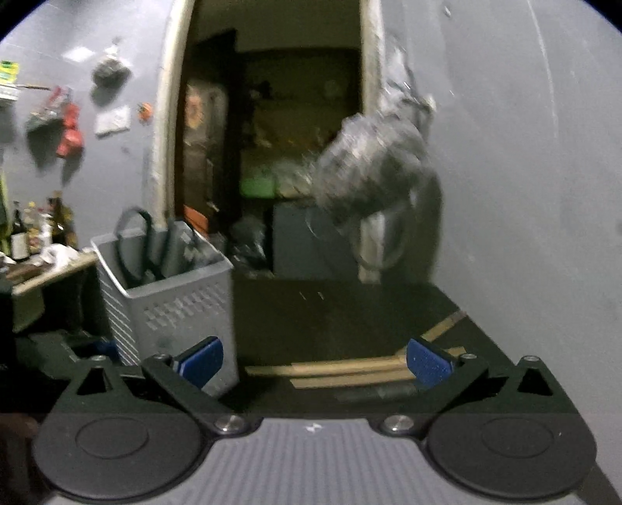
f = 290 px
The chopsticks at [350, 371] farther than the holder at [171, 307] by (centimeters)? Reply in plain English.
Around 11.2 centimetres deeper.
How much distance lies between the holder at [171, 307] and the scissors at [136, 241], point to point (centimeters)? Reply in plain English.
Estimated: 9.2 centimetres.
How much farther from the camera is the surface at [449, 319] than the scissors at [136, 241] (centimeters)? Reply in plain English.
By about 21.8 centimetres.
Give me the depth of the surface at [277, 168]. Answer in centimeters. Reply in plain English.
Its depth is about 203.3 centimetres.
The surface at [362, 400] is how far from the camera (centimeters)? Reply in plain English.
Approximately 28.6 centimetres.
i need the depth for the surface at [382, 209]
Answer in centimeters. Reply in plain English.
It's 61.9 centimetres away.
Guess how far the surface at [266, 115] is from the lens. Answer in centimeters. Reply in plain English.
Approximately 192.4 centimetres.
